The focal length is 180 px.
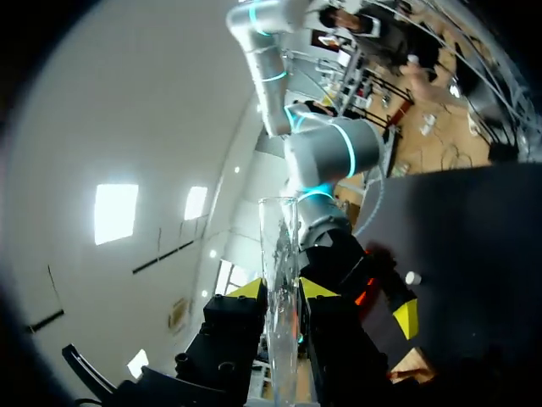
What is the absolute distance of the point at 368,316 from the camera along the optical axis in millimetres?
341

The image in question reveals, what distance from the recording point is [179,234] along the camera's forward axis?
2804 mm

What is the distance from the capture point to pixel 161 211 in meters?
2.131

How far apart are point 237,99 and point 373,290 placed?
3.818 metres

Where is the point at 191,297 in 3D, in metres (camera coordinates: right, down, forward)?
(-2.292, 2.200, 3.902)

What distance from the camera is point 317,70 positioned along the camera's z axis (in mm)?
4004

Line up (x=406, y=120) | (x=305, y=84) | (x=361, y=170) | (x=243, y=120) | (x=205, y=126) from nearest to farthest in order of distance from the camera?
(x=361, y=170)
(x=406, y=120)
(x=205, y=126)
(x=243, y=120)
(x=305, y=84)

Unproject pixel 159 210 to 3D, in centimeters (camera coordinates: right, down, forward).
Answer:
(-166.2, -2.4, 208.5)

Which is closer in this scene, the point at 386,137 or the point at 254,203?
the point at 386,137

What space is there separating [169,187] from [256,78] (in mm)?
2289

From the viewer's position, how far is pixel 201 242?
3.828m

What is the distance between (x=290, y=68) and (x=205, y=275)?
6.722 meters

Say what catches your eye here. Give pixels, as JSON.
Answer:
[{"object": "test tube", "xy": [279, 288]}]

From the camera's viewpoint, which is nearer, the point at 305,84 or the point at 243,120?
the point at 243,120

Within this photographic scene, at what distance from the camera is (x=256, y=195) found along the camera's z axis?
17.318 feet

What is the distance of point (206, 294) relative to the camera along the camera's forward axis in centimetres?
483.0

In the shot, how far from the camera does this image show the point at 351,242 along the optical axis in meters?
0.242

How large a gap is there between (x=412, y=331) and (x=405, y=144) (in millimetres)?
2118
